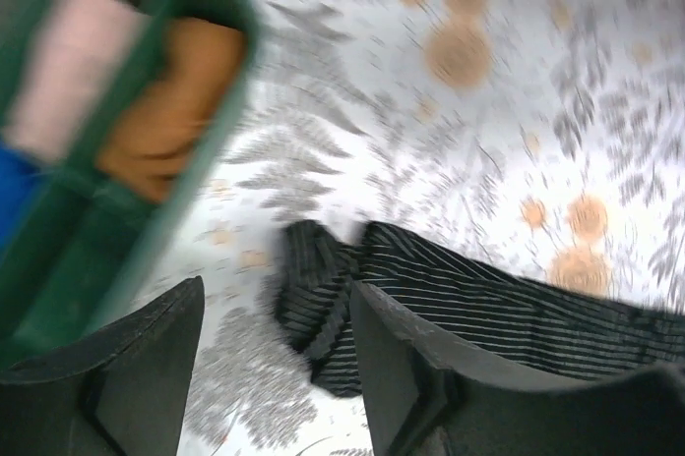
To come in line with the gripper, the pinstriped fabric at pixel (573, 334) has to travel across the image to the left.
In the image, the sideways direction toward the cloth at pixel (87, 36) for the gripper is left.
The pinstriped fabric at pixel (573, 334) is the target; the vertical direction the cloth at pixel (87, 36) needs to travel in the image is down.
